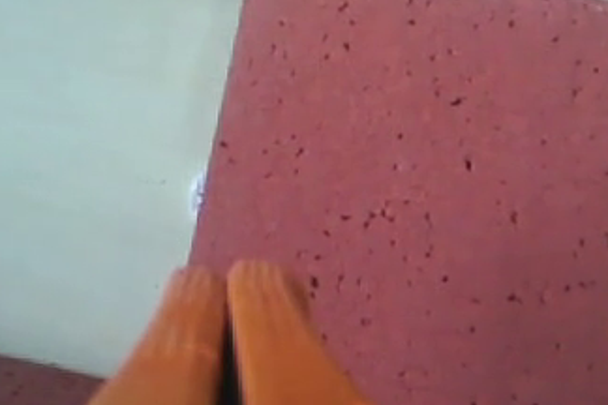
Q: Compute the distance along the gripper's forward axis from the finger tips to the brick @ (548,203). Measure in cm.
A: Around 7.8 cm.
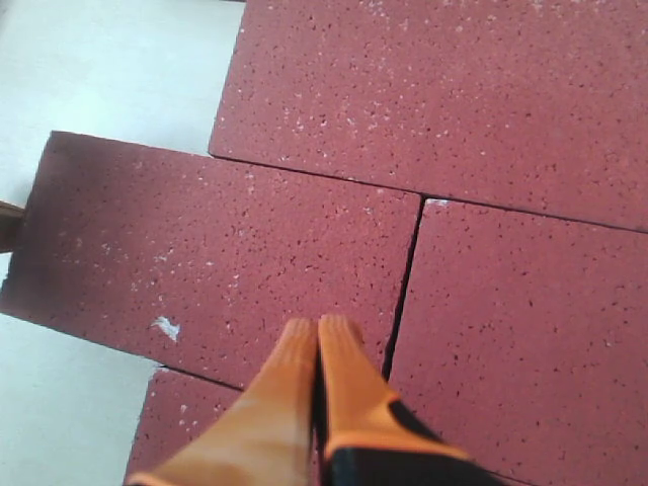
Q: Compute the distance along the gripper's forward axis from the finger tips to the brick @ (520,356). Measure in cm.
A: Around 9.2 cm.
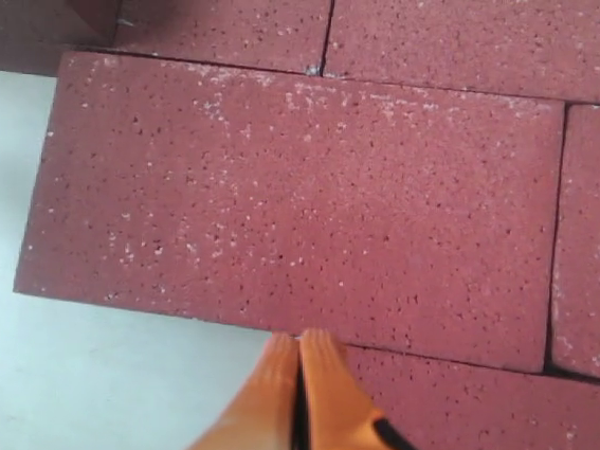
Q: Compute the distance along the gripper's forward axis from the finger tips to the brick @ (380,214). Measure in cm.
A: Around 12.1 cm.
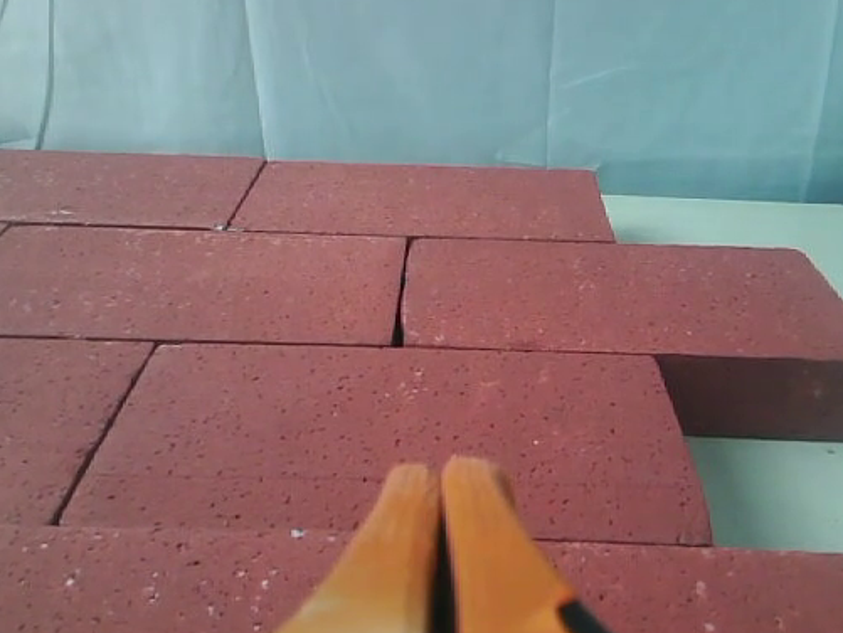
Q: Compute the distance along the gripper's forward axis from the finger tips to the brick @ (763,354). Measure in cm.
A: Around 26.3 cm.
